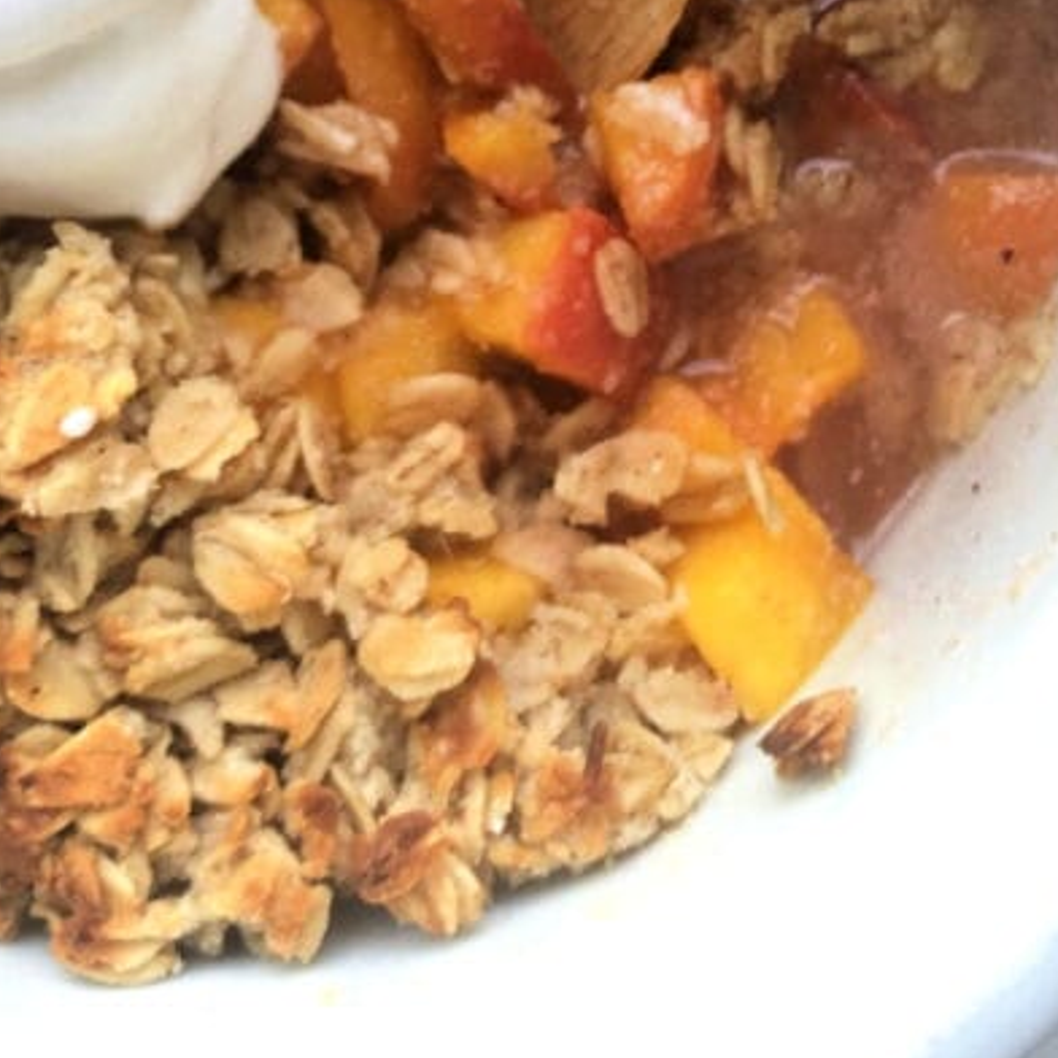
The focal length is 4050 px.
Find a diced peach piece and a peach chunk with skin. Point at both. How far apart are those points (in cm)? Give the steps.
Diced peach piece: at (384, 87), depth ≈ 37.6 cm
Peach chunk with skin: at (562, 298), depth ≈ 37.1 cm
Offset across the image ≈ 2.5 cm
Depth offset = 37.6 - 37.1 = 0.5 cm
Total distance = √(offset across the image² + depth offset²) = √(2.5² + 0.5²) = 2.5 cm
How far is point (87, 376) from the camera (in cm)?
35.1
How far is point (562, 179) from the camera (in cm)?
38.0
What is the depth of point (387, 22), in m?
0.376
